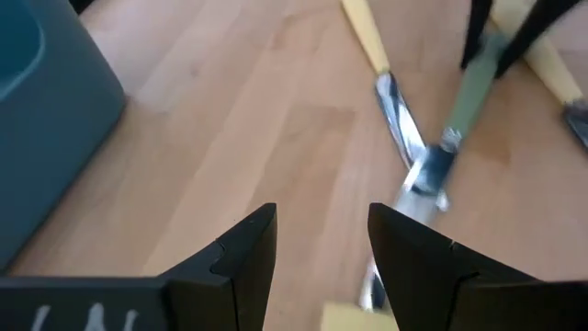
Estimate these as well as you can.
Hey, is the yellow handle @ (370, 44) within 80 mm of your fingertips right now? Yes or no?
no
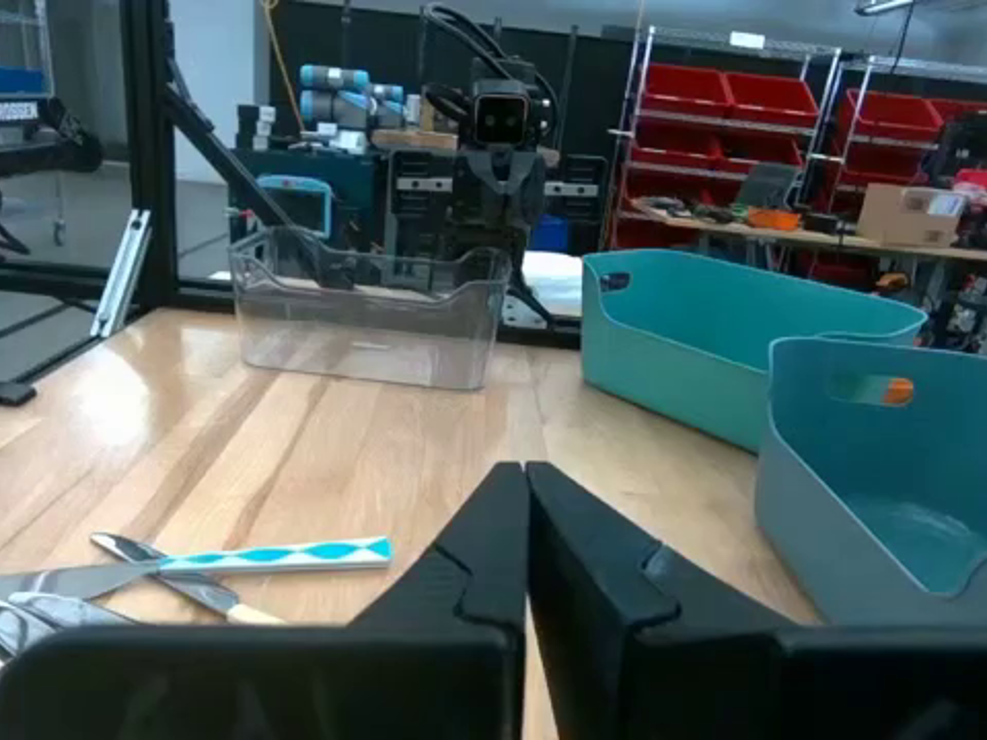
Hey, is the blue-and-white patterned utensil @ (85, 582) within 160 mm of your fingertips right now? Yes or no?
no
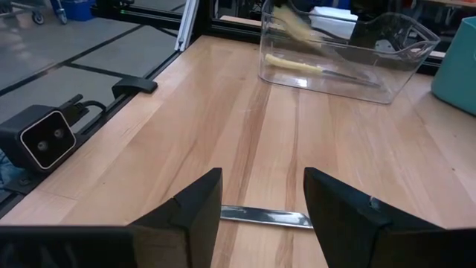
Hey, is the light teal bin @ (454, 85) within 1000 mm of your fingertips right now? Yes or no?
yes
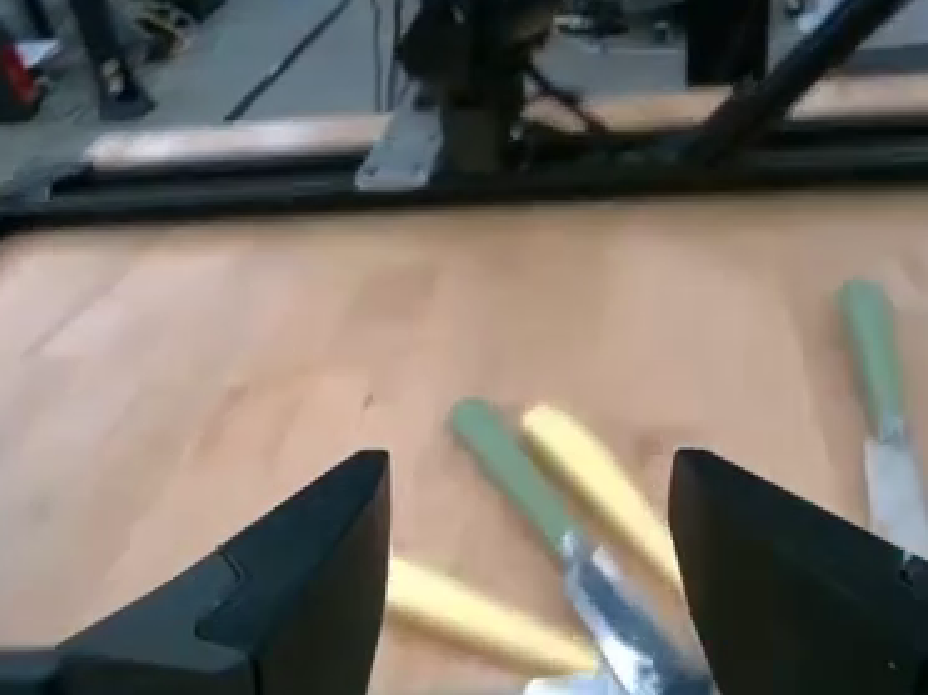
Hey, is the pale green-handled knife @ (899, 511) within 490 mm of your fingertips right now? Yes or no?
yes
